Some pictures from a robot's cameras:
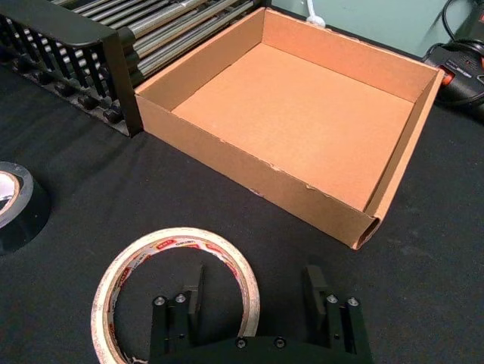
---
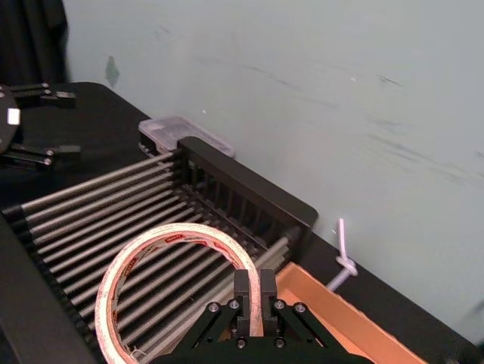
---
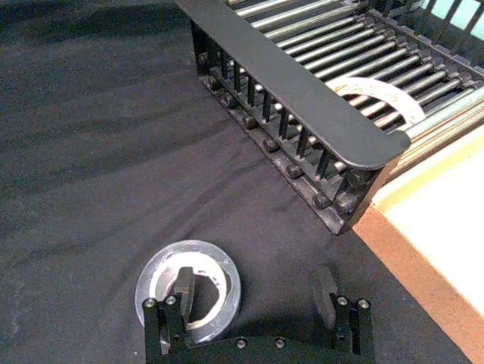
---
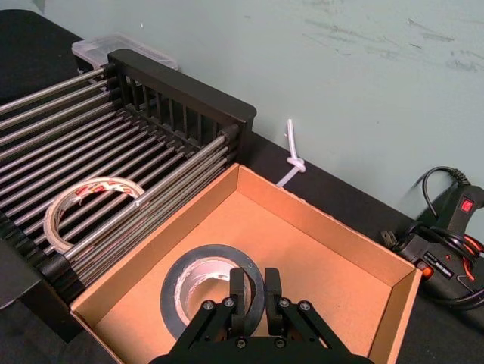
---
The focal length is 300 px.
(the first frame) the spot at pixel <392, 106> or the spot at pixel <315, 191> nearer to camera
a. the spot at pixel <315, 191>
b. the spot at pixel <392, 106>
a. the spot at pixel <315, 191>

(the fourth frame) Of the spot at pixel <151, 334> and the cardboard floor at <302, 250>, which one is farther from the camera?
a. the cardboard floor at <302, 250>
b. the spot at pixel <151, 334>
a. the cardboard floor at <302, 250>

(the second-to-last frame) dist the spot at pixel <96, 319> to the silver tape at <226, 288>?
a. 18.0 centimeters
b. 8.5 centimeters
b. 8.5 centimeters

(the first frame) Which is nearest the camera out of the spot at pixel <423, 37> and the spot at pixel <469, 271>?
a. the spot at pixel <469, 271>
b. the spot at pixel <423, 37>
a. the spot at pixel <469, 271>

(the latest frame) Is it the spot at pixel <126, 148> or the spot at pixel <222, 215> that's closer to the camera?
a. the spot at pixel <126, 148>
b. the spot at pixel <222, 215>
b. the spot at pixel <222, 215>

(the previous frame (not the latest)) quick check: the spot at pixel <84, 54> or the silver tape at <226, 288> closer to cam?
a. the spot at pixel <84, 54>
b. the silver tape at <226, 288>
b. the silver tape at <226, 288>

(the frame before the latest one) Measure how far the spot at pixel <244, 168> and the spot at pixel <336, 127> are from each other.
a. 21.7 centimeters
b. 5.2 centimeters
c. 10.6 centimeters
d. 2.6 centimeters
c. 10.6 centimeters

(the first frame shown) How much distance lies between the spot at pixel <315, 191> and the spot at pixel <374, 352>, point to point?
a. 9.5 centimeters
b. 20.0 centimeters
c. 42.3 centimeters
a. 9.5 centimeters

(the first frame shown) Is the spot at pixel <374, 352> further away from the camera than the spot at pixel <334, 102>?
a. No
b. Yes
a. No

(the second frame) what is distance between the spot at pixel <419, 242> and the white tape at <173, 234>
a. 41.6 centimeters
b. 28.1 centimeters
b. 28.1 centimeters

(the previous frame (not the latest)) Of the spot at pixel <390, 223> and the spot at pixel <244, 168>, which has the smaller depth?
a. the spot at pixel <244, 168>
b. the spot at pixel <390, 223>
b. the spot at pixel <390, 223>

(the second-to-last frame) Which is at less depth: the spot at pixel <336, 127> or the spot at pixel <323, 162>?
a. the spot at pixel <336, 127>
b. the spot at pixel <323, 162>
a. the spot at pixel <336, 127>

